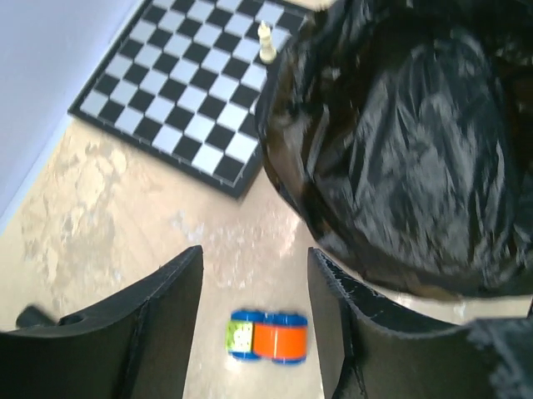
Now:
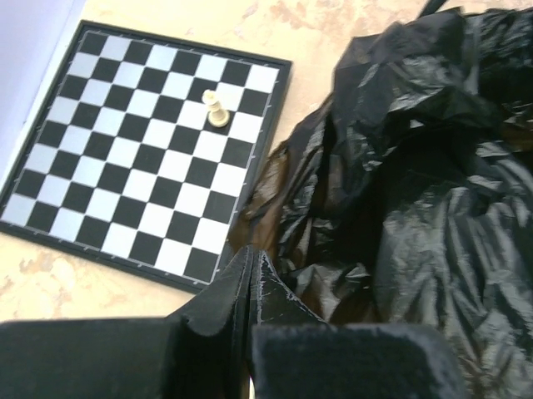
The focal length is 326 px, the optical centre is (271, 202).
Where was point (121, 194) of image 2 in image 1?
[176, 103]
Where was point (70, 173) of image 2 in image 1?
[139, 80]
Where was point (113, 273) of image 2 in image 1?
[157, 166]
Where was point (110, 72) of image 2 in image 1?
[186, 6]
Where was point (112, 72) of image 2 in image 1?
[187, 6]
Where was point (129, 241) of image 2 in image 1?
[175, 140]
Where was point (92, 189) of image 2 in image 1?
[154, 95]
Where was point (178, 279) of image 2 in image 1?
[208, 179]
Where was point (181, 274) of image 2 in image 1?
[211, 174]
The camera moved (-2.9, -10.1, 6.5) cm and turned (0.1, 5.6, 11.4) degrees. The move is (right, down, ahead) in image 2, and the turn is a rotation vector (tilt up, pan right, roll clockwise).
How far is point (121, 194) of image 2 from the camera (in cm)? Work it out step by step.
In image 1: (176, 103)
Lens distortion: small
Without the rotation = (176, 103) rotated by (-0.1, -5.6, -11.4) degrees = (122, 125)
Shift in y = 125 - 194 = -69 px
Pixels from centre = 125 - 202 = -77 px
Depth = (focal length · move down - pixels from centre · move ahead) / shift = (326 · (-10.1) - (-77) · 6.5) / (-69) = (-3292.6 - (-500.5)) / (-69) = -2792.1 / (-69) = 40.5 cm
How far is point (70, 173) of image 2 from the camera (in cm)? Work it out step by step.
In image 1: (139, 80)
Lens distortion: small
Without the rotation = (139, 80) rotated by (-0.1, -5.6, -11.4) degrees = (77, 108)
Shift in y = 108 - 173 = -65 px
Pixels from centre = 108 - 202 = -94 px
Depth = (focal length · move down - pixels from centre · move ahead) / shift = (326 · (-10.1) - (-94) · 6.5) / (-65) = (-3292.6 - (-611)) / (-65) = -2681.6 / (-65) = 41.3 cm
